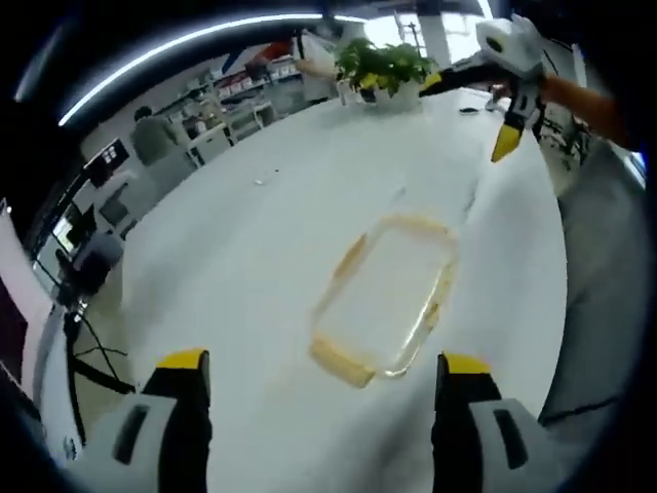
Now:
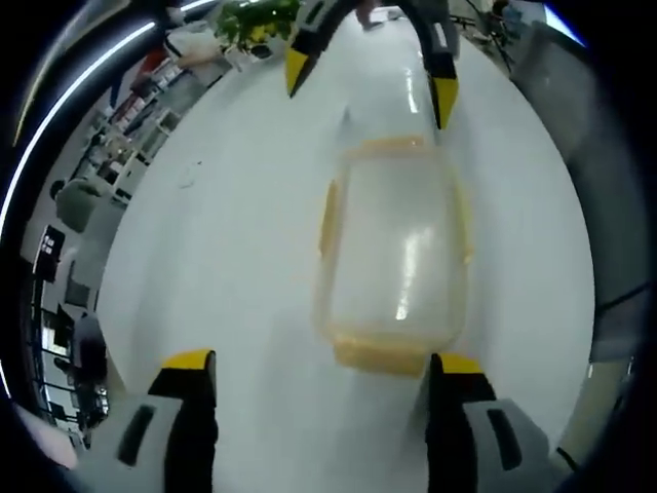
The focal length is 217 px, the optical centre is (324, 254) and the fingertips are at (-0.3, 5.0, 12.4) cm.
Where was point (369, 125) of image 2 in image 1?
[415, 203]
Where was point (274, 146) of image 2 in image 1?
[341, 187]
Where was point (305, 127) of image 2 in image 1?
[370, 183]
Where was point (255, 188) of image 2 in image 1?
[310, 213]
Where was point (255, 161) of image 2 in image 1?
[320, 192]
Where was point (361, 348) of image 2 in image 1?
[329, 349]
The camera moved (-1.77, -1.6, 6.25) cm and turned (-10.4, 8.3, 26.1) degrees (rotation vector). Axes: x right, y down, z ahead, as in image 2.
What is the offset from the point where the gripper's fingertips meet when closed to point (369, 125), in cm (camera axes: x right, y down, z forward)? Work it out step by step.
Match in image 1: (415, 203)
Lens distortion: significant, but it mostly cancels in the depth
Corrected for the turn = (415, 203) rotated by (10.4, -8.3, -26.1) degrees = (345, 133)
Parallax in x = 345 - 369 = -24 px
Pixels from centre = 345 - 324 = 21 px
Depth = (focal length * move right - pixels from centre * move ahead) / parallax = (217 * (-1.77) - 21 * 6.25) / (-24) = (-384.09 - 131.25) / (-24) = -515.34 / (-24) = 21.5 cm
Right of the camera: about 5.1 cm
Down from the camera: about -14.9 cm
From the fingertips = (right, down, depth) - fingertips = (5.1, -14.9, 21.5) - (-0.3, 5.0, 12.4) = (5.4, -19.9, 9.1) cm
Between the fingers? no
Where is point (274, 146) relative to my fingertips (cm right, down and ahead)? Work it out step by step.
Match in image 1: (341, 187)
Lens distortion: too large to triangulate
Depth: about 26.7 cm
Right of the camera: about -6.9 cm
Down from the camera: about -14.9 cm
From the fingertips = (right, down, depth) - fingertips = (-6.9, -14.9, 26.7) - (-0.3, 5.0, 12.4) = (-6.6, -19.9, 14.3) cm
Between the fingers? no
